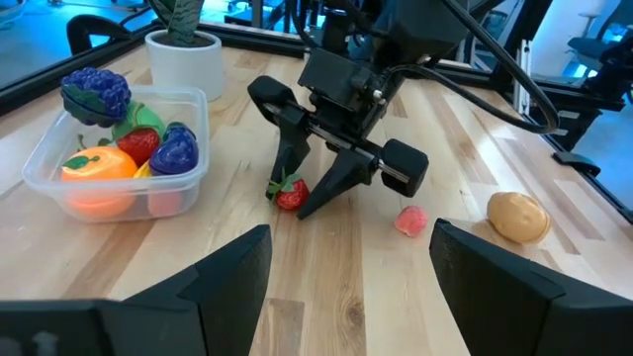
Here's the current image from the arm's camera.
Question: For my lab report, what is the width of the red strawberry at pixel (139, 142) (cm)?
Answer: 2.8 cm

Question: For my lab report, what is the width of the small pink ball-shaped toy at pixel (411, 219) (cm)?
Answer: 2.5 cm

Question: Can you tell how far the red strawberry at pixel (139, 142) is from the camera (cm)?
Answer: 26.5 cm

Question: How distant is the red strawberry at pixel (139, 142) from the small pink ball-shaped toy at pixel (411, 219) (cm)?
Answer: 24.5 cm

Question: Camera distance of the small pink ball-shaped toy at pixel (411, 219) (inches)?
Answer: 11.6 in

